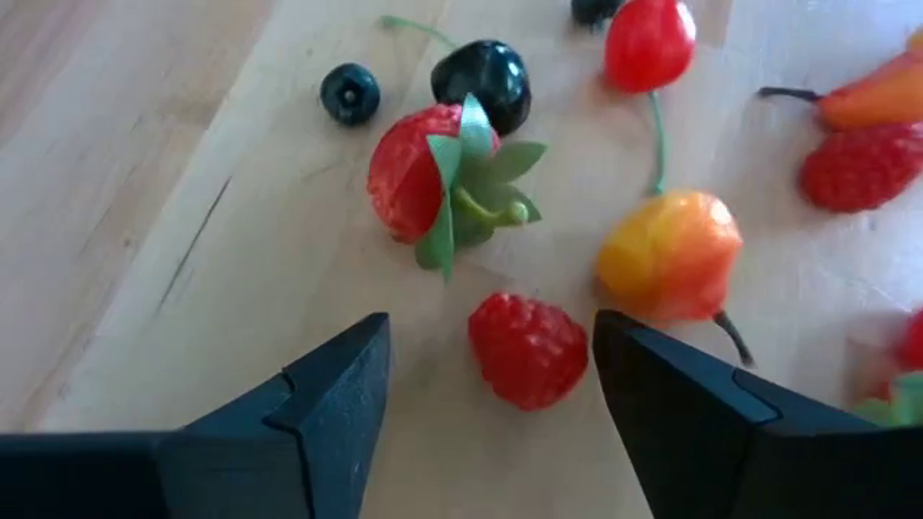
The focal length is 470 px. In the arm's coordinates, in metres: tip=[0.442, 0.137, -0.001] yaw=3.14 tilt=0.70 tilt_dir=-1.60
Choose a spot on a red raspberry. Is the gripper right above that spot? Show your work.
Red raspberry: pixel (530, 351)
Spot straight below the gripper: (504, 336)
Gap right in the picture ≈ 0.004 m
Gap up in the picture ≈ -0.005 m
Picture right, in the arm's axes = (cos(yaw), sin(yaw)) = (cos(3.14), sin(3.14)) = (-1.000, 0.002)
Picture up, in the arm's axes = (-sin(yaw), cos(yaw)) = (-0.002, -1.000)
Move = gap right × picture right + gap up × picture up = 0.004 × (-1.000, 0.002) + (-0.005) × (-0.002, -1.000) = (-0.004, 0.005) m
Goal = tip + move = (0.442, 0.137) + (-0.004, 0.005) = (0.438, 0.142) m
Distance to move = √((-0.004)² + 0.005²) = 0.006 m
Lined up (within 0.02 m)? 0.006 < 0.02, so yes
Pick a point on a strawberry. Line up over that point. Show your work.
Strawberry: pixel (434, 172)
Spot straight below the gripper: (504, 336)
Gap right in the picture ≈ -0.016 m
Gap up in the picture ≈ 0.028 m
Picture right, in the arm's axes = (cos(yaw), sin(yaw)) = (cos(3.14), sin(3.14)) = (-1.000, 0.002)
Picture up, in the arm's axes = (-sin(yaw), cos(yaw)) = (-0.002, -1.000)
Move = gap right × picture right + gap up × picture up = -0.016 × (-1.000, 0.002) + 0.028 × (-0.002, -1.000) = (0.016, -0.028) m
Goal = tip + move = (0.442, 0.137) + (0.016, -0.028) = (0.458, 0.109) m
Distance to move = √(0.016² + (-0.028)²) = 0.032 m
Lined up to begin with (within 0.02 m)? 0.032 ≥ 0.02, so no
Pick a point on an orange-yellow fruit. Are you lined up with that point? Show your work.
Orange-yellow fruit: pixel (667, 257)
Spot straight below the gripper: (504, 336)
Gap right in the picture ≈ 0.032 m
Gap up in the picture ≈ 0.013 m
Picture right, in the arm's axes = (cos(yaw), sin(yaw)) = (cos(3.14), sin(3.14)) = (-1.000, 0.002)
Picture up, in the arm's axes = (-sin(yaw), cos(yaw)) = (-0.002, -1.000)
Move = gap right × picture right + gap up × picture up = 0.032 × (-1.000, 0.002) + 0.013 × (-0.002, -1.000) = (-0.032, -0.013) m
Goal = tip + move = (0.442, 0.137) + (-0.032, -0.013) = (0.410, 0.124) m
Distance to move = √((-0.032)² + (-0.013)²) = 0.035 m
Lined up (within 0.02 m)? 0.035 ≥ 0.02, so no
